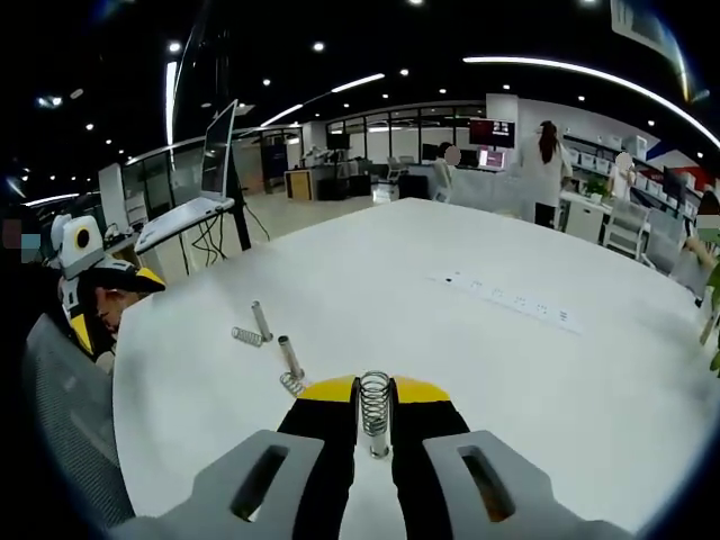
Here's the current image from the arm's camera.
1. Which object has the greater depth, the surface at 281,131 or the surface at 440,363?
The surface at 281,131.
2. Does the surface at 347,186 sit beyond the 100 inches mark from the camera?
Yes.
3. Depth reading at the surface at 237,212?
25.4 inches.
